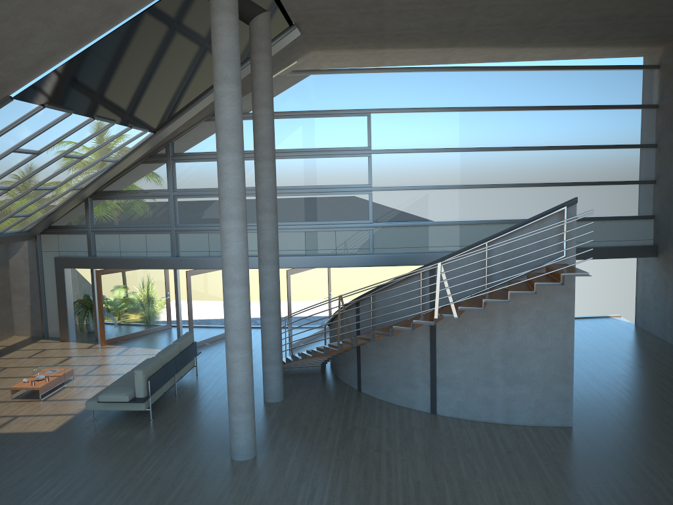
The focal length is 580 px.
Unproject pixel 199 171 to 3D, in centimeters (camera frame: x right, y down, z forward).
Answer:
(-341, -202, 1451)

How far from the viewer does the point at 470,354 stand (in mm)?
9532

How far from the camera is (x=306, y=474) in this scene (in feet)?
26.1

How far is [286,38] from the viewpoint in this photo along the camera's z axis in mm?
11660

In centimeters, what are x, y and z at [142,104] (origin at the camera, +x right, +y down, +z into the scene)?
(-367, -279, 1103)

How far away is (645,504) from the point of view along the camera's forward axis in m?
6.98

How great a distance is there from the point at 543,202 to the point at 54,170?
1124cm

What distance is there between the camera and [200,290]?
14724mm

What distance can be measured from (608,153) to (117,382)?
1246cm

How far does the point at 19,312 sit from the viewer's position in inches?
641

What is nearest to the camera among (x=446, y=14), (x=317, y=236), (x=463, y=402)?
(x=463, y=402)

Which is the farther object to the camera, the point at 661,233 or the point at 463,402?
the point at 661,233

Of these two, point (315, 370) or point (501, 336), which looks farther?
point (315, 370)

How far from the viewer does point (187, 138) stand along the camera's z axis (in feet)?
47.4

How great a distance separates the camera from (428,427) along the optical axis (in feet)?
30.8

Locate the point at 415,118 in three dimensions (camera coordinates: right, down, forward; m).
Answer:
(1.90, -3.23, 14.07)

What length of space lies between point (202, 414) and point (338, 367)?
9.94 feet

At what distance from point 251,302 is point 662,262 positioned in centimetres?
1270

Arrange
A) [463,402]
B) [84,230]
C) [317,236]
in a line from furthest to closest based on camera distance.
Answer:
[84,230] > [317,236] > [463,402]

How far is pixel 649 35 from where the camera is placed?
1309 cm

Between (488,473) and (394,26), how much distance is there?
8599 millimetres

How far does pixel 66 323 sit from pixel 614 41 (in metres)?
15.3

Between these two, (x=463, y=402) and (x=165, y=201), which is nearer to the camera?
(x=463, y=402)
